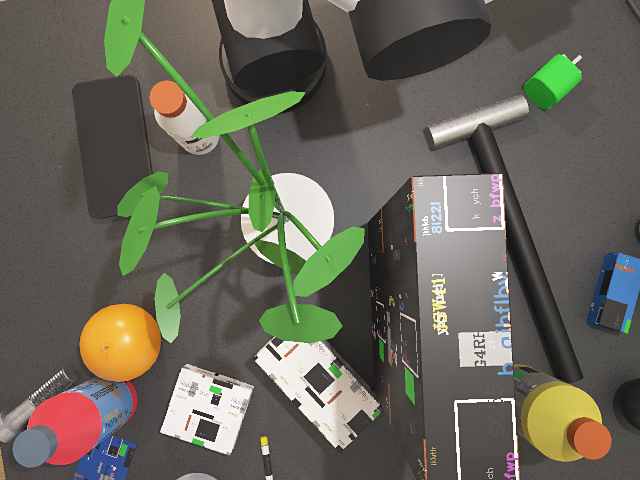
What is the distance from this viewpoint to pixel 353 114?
61.7 centimetres

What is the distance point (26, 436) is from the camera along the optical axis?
0.434 m

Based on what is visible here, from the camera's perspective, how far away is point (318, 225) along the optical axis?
0.527 m

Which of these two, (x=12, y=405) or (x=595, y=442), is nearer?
(x=595, y=442)

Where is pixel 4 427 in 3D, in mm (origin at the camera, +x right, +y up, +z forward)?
(-329, -195, 564)

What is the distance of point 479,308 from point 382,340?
19.9cm

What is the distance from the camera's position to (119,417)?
1.786ft

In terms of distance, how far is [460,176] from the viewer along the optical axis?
0.318 metres

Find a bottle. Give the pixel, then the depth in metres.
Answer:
(75, 422), 0.469 metres

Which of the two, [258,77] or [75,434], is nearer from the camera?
[75,434]

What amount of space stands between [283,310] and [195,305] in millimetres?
327

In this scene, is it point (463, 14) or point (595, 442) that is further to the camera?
point (595, 442)

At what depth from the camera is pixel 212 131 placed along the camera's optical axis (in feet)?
0.875

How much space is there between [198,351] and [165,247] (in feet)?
0.399

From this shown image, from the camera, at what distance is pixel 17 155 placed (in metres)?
0.613

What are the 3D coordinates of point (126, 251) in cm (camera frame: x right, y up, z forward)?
(-12.6, -0.7, 35.3)

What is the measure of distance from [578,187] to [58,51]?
0.612m

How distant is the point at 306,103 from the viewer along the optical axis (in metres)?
0.617
